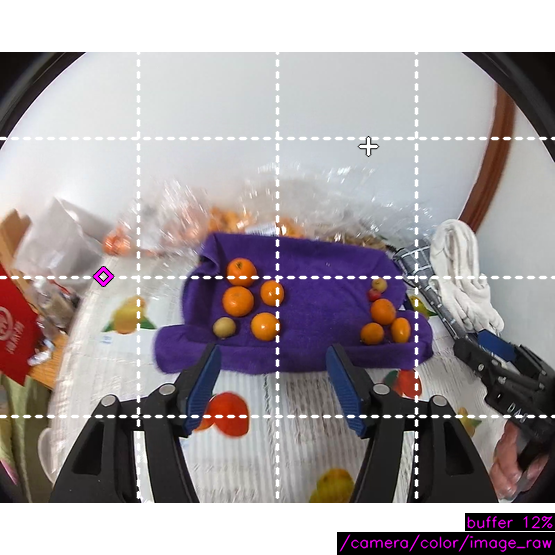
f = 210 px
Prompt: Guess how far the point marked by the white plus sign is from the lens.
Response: 13.2 inches

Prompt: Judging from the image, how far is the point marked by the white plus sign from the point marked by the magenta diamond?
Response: 22.5 inches

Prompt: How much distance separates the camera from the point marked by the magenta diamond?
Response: 11.3 inches

